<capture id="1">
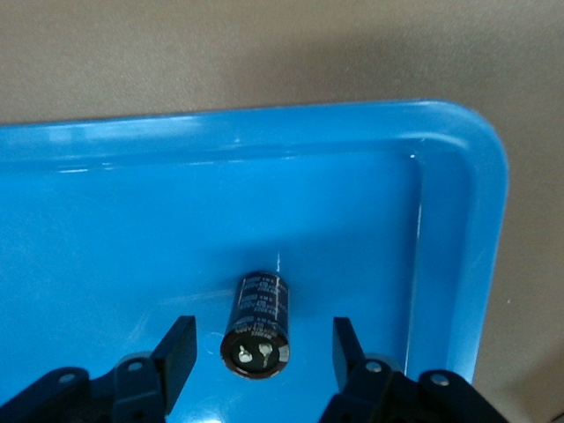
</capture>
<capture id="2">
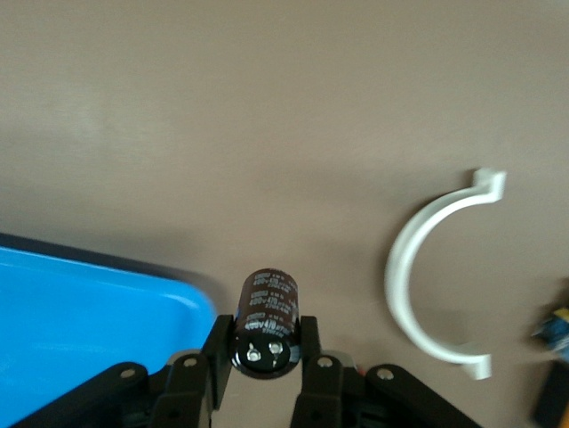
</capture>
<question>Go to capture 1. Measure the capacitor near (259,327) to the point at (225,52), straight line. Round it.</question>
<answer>Straight line: 12 cm.</answer>
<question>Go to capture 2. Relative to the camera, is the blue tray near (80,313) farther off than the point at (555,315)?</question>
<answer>no</answer>
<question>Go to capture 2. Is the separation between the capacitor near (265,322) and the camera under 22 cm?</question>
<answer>yes</answer>
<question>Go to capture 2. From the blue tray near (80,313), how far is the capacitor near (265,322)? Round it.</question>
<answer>~24 cm</answer>
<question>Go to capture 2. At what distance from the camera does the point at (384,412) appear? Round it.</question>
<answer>Somewhere near 10 cm.</answer>
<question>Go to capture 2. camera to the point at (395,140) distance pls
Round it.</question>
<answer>Looks like 30 cm.</answer>
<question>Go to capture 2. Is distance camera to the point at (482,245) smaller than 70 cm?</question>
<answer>yes</answer>
